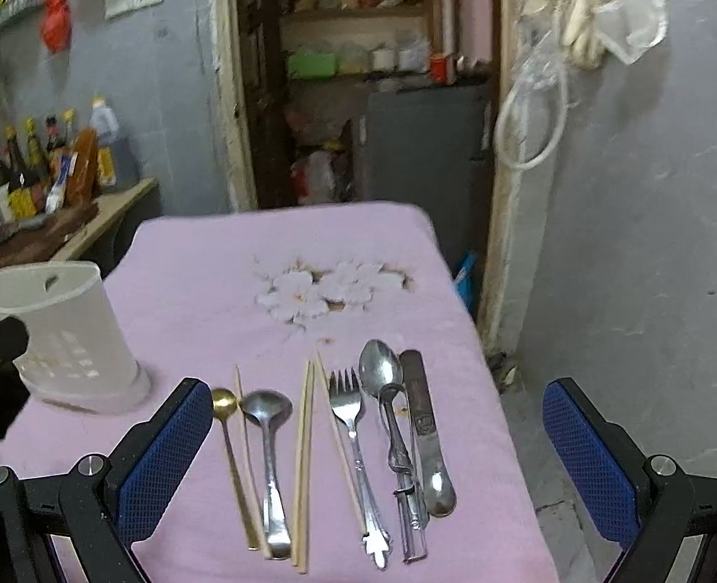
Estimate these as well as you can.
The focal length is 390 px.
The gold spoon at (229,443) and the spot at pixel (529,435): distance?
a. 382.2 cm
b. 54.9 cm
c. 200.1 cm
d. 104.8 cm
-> d
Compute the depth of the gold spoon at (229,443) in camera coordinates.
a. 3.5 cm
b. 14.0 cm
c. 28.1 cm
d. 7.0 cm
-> c
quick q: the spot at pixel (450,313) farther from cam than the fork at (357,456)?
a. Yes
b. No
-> a
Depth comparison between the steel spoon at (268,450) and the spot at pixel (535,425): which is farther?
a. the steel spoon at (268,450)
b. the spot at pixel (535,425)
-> b
